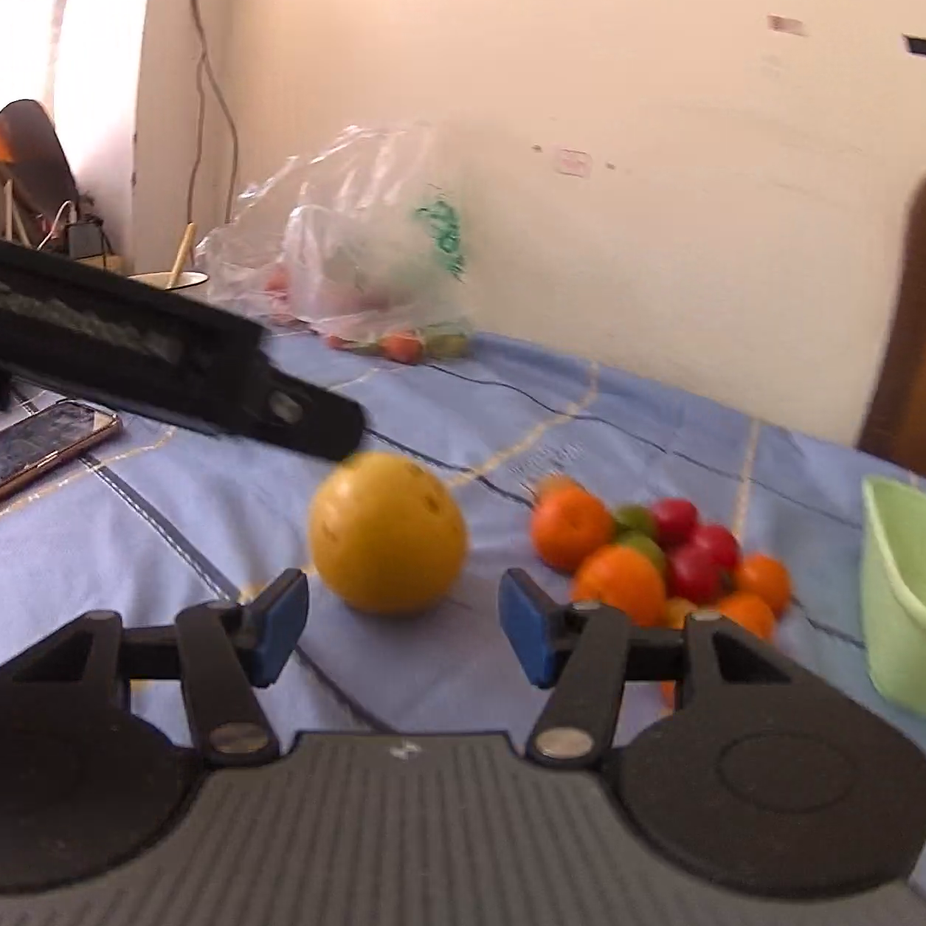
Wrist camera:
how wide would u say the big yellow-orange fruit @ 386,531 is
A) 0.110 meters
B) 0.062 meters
B
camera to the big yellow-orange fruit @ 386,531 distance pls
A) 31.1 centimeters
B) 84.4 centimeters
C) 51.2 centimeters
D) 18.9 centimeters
D
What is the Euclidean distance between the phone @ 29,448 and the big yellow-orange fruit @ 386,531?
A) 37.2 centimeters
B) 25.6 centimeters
B
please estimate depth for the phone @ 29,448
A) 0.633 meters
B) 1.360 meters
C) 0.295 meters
C
